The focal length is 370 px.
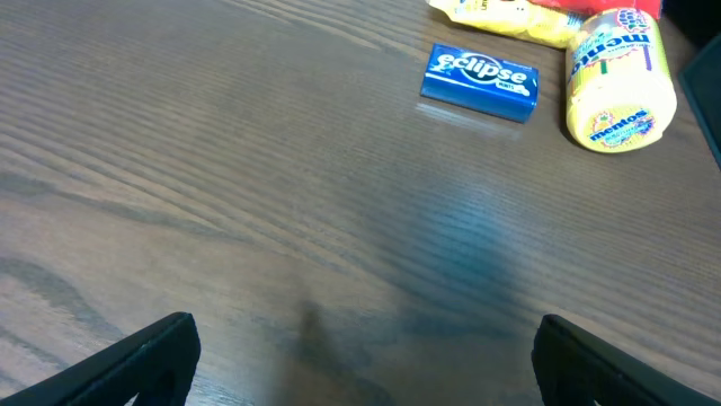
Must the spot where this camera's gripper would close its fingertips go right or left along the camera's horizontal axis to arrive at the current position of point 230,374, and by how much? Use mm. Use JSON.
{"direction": "left", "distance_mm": 59}

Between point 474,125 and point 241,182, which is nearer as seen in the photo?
point 241,182

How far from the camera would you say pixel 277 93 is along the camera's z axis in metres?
0.251

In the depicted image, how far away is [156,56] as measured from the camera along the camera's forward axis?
0.850 ft

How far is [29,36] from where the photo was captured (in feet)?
0.845

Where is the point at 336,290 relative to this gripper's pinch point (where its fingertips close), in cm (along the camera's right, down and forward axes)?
(-1.3, 1.0, 9.2)

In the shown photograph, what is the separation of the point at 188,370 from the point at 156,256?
115 millimetres

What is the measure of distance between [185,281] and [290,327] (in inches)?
2.29

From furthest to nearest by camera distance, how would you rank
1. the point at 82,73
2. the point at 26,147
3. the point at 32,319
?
1. the point at 82,73
2. the point at 26,147
3. the point at 32,319

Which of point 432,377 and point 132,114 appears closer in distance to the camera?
point 432,377

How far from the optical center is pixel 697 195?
0.240 meters

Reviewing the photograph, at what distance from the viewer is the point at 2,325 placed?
166 millimetres

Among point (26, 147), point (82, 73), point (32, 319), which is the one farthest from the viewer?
point (82, 73)

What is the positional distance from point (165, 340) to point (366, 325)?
0.370 ft

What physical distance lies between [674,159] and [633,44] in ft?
0.298

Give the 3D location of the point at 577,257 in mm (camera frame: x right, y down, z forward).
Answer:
(123, 31, 209)

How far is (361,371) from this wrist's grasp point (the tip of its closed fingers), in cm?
8.6

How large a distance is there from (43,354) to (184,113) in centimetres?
14.8

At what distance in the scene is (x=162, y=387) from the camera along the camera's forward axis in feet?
0.271

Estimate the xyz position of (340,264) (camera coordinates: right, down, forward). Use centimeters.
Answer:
(-1.2, 3.2, 19.4)

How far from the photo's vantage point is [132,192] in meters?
0.204

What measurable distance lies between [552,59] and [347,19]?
0.172 m

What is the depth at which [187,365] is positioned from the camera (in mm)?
92

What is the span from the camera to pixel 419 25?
1.001 ft

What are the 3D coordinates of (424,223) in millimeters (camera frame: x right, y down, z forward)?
(35, 11, 211)

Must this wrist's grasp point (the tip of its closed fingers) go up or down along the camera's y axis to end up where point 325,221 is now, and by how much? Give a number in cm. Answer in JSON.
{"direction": "up", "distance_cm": 2.4}
